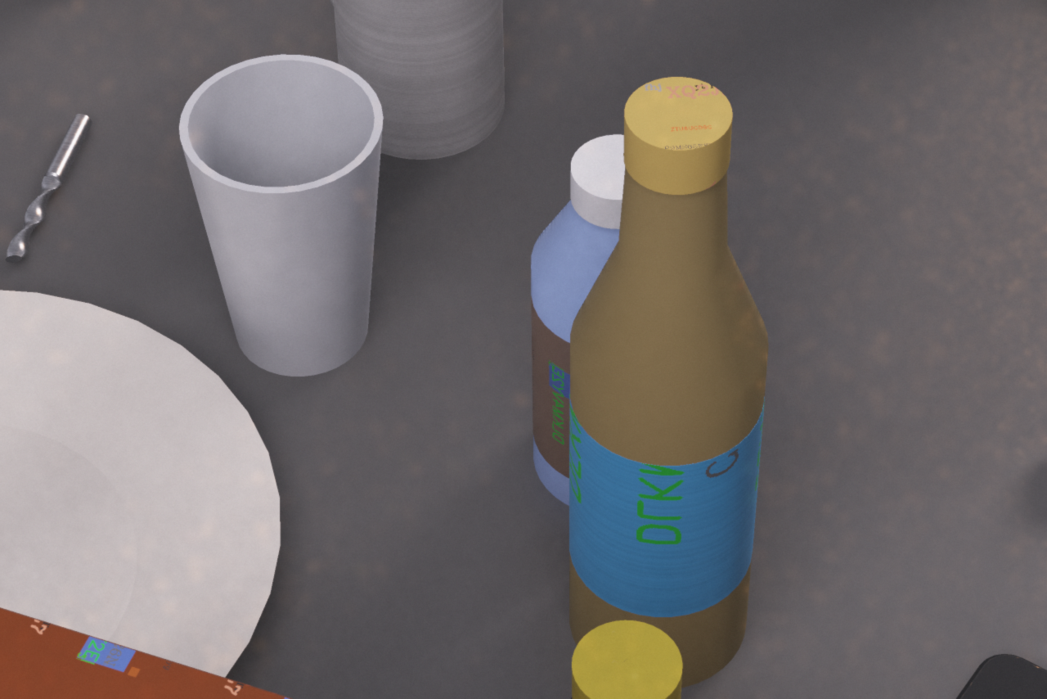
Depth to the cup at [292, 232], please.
94.9 cm
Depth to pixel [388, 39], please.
104.9 cm
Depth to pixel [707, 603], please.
89.0 cm
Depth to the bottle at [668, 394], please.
81.4 cm
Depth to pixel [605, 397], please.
82.3 cm
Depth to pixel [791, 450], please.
98.9 cm
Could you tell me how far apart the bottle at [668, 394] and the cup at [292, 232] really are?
18.9 cm
